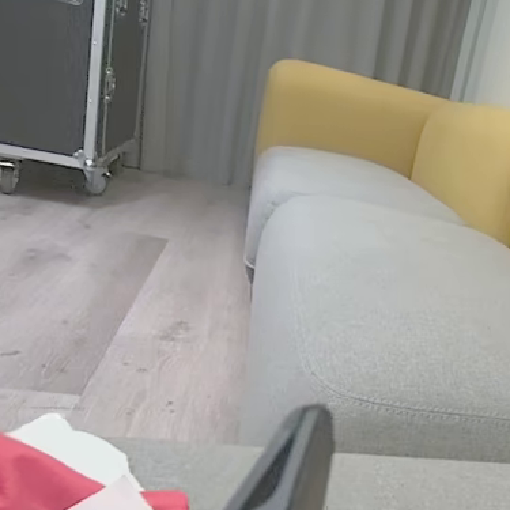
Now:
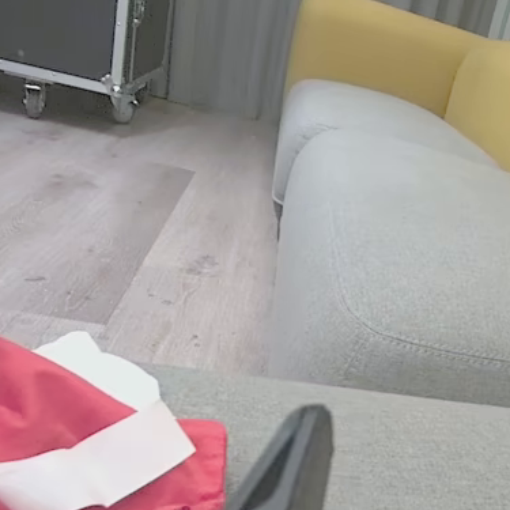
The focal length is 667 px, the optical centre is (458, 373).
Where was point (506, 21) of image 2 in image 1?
[466, 83]
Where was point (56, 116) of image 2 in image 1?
[29, 190]
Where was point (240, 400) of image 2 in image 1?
[203, 468]
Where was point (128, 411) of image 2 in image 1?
[98, 486]
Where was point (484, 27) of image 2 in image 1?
[446, 90]
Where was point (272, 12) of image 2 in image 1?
[241, 83]
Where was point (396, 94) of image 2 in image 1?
[363, 156]
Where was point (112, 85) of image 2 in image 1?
[84, 159]
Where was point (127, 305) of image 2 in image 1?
[102, 375]
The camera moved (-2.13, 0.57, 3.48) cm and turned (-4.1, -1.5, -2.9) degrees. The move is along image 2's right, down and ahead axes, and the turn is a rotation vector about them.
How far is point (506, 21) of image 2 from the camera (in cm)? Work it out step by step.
Match in image 1: (466, 83)
Lens distortion: small
Without the rotation = (466, 83) rotated by (4.1, 1.5, 2.9) degrees = (500, 25)
Parallax in x = 500 - 506 = -6 px, too small to triangulate
Depth ≈ 310.9 cm
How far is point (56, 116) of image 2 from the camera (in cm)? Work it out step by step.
Match in image 1: (29, 190)
Lens distortion: too large to triangulate
Depth ≈ 223.6 cm
